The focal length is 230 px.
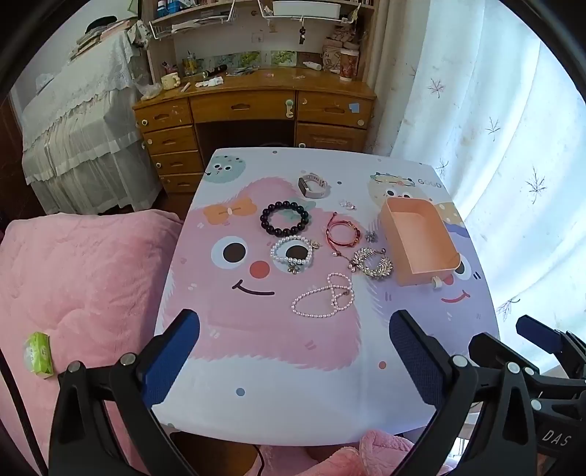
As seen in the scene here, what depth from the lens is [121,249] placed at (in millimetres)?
540

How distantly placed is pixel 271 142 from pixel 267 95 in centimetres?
25.6

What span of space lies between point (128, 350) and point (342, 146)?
117.0cm

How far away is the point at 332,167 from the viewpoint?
0.543 meters

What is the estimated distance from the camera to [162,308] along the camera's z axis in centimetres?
33.3

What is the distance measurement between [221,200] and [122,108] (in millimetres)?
1044

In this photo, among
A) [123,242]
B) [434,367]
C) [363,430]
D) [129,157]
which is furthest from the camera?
[129,157]

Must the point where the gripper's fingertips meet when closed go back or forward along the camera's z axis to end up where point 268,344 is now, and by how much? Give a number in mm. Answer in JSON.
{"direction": "forward", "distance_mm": 183}

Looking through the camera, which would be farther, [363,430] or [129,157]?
[129,157]

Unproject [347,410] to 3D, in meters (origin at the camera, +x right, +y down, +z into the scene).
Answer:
(0.081, 0.235, 0.257)

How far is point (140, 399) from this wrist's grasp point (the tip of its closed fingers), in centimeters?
9.8

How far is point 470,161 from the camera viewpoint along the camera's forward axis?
410 millimetres

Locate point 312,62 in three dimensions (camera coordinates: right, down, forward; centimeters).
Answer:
(12.6, -113.2, 102.1)

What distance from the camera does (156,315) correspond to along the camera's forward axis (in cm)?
52.0

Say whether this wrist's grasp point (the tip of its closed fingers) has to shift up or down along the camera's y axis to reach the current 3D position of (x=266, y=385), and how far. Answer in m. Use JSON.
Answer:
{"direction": "down", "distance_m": 0.162}

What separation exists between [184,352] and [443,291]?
442 mm

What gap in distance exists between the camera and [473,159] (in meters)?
0.401

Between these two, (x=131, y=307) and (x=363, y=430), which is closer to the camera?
(x=363, y=430)

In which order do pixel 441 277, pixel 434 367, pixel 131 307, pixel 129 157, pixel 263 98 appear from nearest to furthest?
pixel 434 367 < pixel 441 277 < pixel 131 307 < pixel 263 98 < pixel 129 157

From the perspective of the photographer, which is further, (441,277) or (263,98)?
(263,98)

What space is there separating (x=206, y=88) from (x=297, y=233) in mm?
888

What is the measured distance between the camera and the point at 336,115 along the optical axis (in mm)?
871

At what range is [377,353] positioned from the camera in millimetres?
304

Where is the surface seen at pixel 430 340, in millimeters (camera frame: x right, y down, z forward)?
(57, 38, 73)

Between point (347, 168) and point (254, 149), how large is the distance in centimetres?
25.9

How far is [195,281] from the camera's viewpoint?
1.194 feet

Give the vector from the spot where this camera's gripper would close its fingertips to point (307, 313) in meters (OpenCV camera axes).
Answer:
(0.025, 0.067, 0.210)
